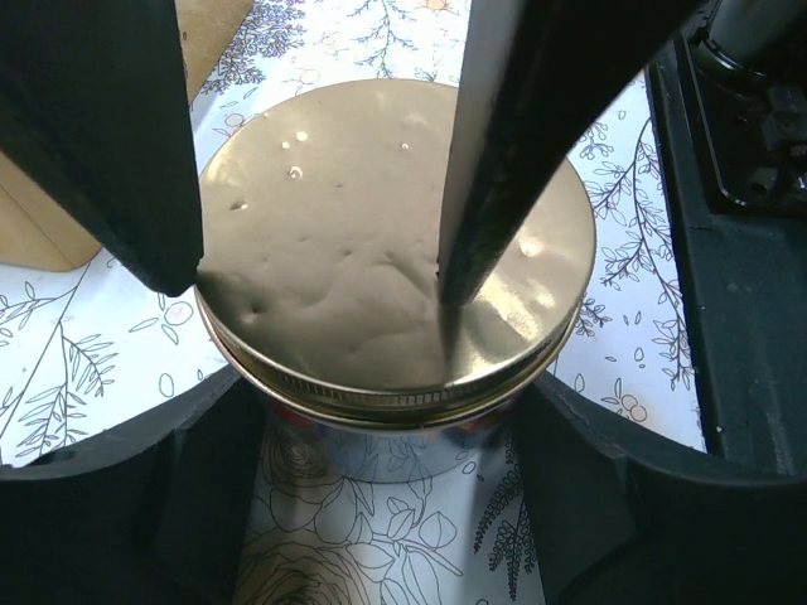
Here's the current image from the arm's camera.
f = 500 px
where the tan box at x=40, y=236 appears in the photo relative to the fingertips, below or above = above
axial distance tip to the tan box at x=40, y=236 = 3 cm
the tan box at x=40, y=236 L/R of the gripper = left
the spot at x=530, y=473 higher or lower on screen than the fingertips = lower
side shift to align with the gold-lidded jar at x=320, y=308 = left 1 cm
